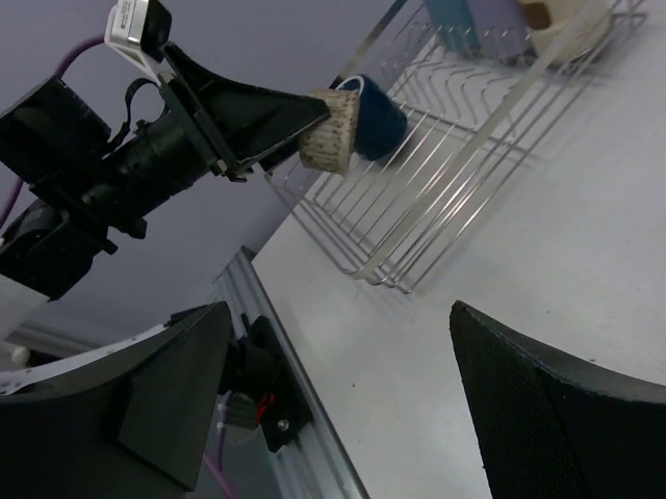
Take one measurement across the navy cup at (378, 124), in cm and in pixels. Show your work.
Real span: about 10.8 cm
Opposite edges: (364, 73), (387, 155)
Span in the image = sqrt((387 - 364)^2 + (155 - 73)^2) = 85 px
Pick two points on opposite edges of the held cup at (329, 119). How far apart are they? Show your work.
Real span: about 6.2 cm
Opposite edges: (322, 171), (334, 91)
Span in the image = sqrt((334 - 322)^2 + (171 - 91)^2) = 81 px
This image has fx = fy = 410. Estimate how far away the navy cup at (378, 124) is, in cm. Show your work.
Depth = focal length * real span / span in the image = 410 * 10.8 / 85 = 52.1 cm
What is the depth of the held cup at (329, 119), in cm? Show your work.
Depth = focal length * real span / span in the image = 410 * 6.2 / 81 = 31.4 cm
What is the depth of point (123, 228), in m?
0.328
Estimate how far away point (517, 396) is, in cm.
9.4
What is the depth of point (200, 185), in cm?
67.6
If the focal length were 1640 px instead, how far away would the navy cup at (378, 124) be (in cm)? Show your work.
Depth = focal length * real span / span in the image = 1640 * 10.8 / 85 = 208.4 cm
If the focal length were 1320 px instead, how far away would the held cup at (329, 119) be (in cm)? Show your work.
Depth = focal length * real span / span in the image = 1320 * 6.2 / 81 = 101.0 cm
